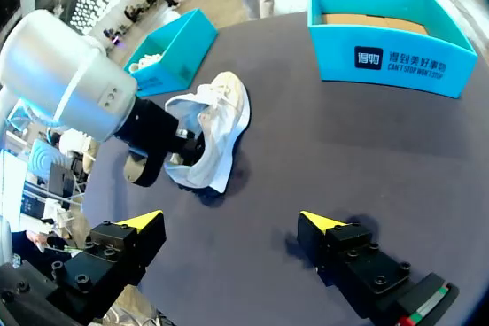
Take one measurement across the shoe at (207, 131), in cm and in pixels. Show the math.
True size ≈ 21.2 cm
Opposite edges: (206, 188), (208, 84)
Size in the image = √((208 − 206)² + (188 − 84)²) = 104 px
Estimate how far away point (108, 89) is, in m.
0.162
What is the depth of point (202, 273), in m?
0.315
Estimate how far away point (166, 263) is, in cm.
36.2
